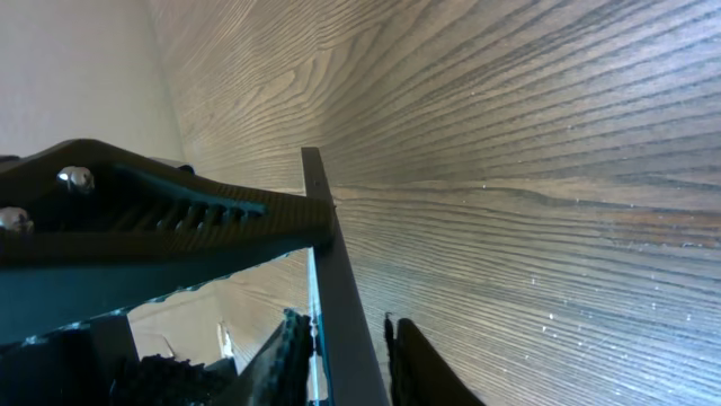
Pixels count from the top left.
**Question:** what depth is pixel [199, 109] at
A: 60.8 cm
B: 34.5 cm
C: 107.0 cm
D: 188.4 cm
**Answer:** A

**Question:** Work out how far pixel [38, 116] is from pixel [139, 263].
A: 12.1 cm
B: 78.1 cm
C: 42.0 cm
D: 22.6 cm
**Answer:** B

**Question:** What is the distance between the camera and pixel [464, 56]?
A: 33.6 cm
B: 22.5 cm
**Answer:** B

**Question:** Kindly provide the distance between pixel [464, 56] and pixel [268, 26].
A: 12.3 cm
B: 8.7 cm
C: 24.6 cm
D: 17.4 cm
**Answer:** C

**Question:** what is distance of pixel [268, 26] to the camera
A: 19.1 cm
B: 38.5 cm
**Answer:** B

